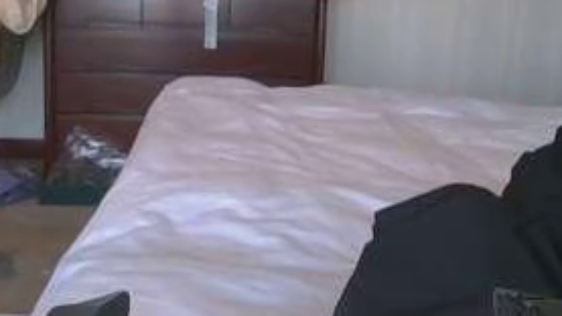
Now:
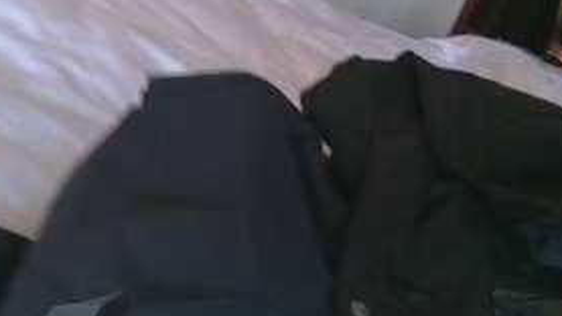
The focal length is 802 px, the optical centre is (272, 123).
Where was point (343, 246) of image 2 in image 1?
out of view
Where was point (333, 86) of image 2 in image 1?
[531, 172]
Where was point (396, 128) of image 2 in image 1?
out of view
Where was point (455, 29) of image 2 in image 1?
out of view
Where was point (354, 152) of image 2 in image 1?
out of view
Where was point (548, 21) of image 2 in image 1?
out of view
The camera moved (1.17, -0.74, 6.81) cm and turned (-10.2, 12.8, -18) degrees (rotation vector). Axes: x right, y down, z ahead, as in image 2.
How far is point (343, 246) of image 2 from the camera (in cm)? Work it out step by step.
Match in image 1: out of view, so can't triangulate
Depth by eye ≈ 44.3 cm
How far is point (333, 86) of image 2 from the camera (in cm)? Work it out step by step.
Match in image 1: (531, 172)
Lens distortion: small
Corrected for the turn = (531, 172) rotated by (10.2, -12.8, 18) degrees = (341, 79)
Parallax in x = 341 − 333 = 8 px, too small to triangulate
Depth by eye ≈ 51.5 cm
